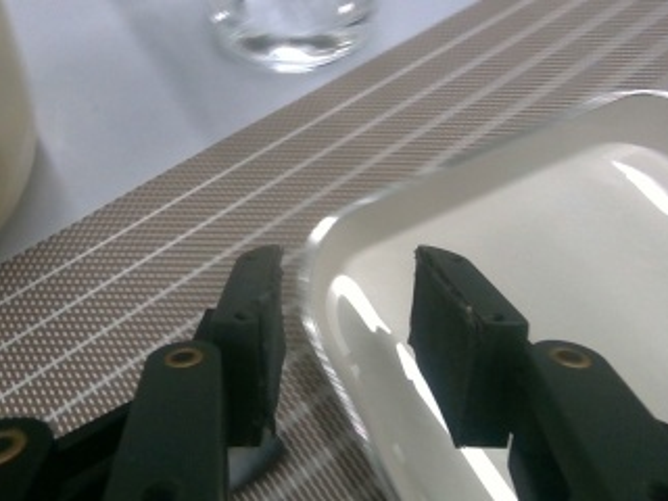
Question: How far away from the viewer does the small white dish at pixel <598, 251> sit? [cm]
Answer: The depth is 14.8 cm.

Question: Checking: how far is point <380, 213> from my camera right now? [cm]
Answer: Somewhere near 14.7 cm.

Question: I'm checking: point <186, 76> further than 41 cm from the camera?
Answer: no

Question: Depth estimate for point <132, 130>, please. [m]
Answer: Somewhere near 0.156 m.

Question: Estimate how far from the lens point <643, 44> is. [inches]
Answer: Estimated at 7.6 in.

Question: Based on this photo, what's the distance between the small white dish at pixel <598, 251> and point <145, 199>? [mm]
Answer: About 146 mm apart.

